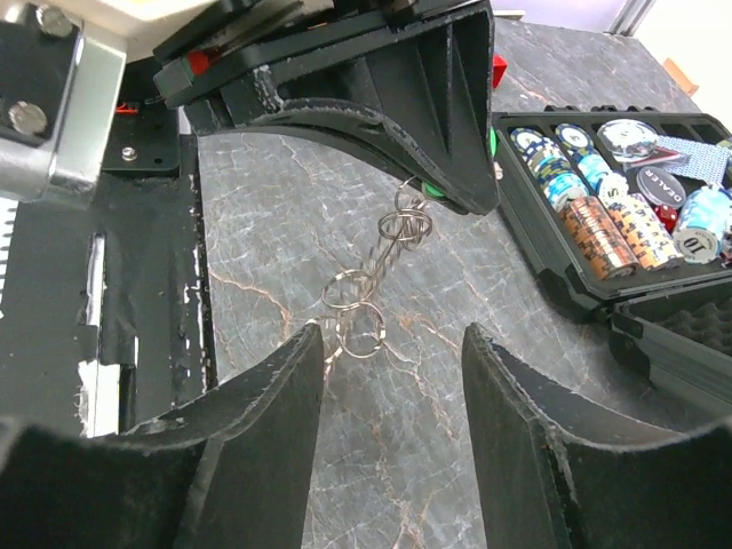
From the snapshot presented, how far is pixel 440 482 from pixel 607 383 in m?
0.166

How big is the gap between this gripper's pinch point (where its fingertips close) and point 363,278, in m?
0.235

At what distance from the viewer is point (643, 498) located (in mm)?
45

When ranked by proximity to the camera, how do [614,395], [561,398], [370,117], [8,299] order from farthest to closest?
[614,395]
[8,299]
[370,117]
[561,398]

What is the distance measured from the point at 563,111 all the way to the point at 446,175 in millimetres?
369

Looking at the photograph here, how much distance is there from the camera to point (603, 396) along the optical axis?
370 mm

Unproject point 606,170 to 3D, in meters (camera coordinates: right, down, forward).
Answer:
(0.222, -0.095, 0.440)

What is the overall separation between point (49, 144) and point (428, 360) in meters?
0.288

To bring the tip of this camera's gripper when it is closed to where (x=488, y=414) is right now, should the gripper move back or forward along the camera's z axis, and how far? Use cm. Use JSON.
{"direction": "back", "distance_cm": 4.6}

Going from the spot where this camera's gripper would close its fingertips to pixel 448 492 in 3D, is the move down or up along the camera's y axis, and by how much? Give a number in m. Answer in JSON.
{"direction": "down", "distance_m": 0.119}

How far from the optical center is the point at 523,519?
0.077 m

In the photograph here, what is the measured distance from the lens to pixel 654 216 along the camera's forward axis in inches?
15.75

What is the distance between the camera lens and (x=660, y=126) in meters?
0.522

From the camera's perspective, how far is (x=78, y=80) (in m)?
0.108

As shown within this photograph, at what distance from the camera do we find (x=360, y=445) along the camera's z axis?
1.018 feet

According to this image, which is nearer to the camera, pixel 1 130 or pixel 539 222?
pixel 1 130

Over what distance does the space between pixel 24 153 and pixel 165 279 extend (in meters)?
0.255

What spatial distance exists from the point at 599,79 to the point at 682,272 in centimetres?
39.6

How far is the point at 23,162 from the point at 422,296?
12.19 inches

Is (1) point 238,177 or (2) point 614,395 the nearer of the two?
(2) point 614,395

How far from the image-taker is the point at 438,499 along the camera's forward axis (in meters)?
0.301

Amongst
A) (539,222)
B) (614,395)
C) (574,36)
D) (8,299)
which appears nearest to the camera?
(8,299)

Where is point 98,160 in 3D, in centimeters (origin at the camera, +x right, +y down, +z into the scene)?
(-5.8, -2.5, 11.1)

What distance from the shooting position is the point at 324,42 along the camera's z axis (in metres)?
0.131

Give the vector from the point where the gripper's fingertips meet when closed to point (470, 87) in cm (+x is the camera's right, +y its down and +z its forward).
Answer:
(3.2, -8.9, 3.9)

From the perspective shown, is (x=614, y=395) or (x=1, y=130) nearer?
(x=1, y=130)

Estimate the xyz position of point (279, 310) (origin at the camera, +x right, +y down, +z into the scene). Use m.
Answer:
(-0.060, 0.025, 0.353)
